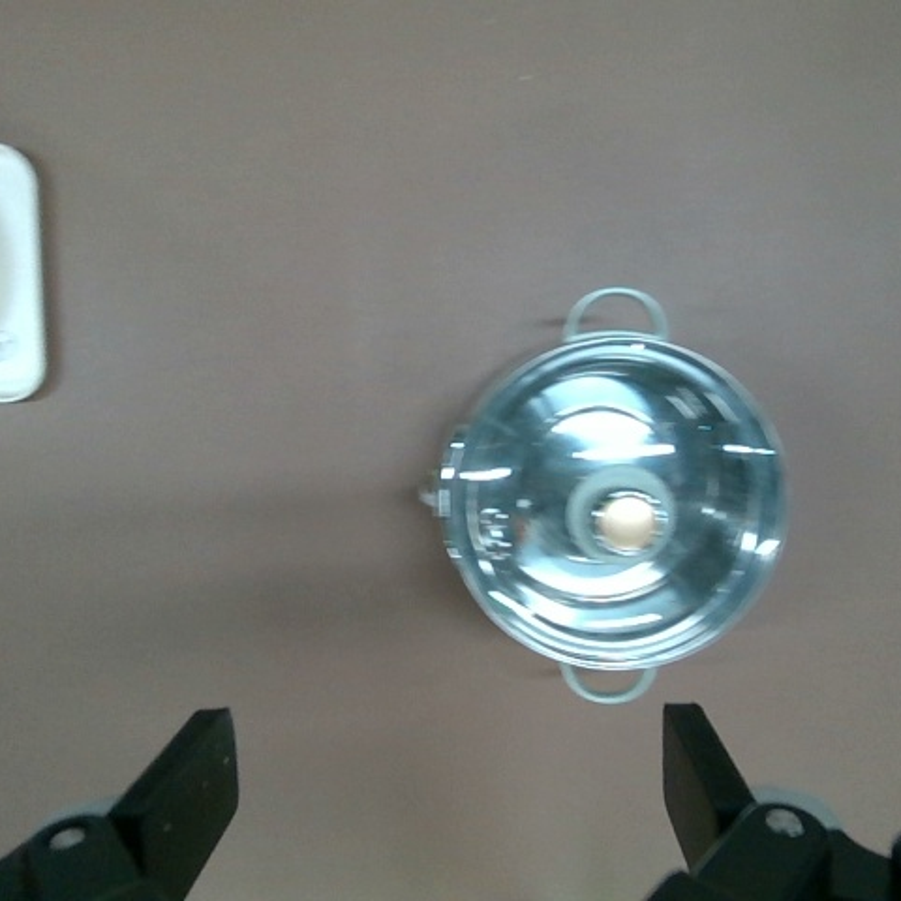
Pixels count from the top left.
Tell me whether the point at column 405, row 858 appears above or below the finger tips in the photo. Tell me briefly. The point at column 405, row 858 appears below the finger tips in the photo.
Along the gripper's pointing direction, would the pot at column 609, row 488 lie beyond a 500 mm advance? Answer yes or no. No
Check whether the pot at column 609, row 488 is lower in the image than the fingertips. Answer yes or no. No.
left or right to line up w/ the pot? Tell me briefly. The answer is right.
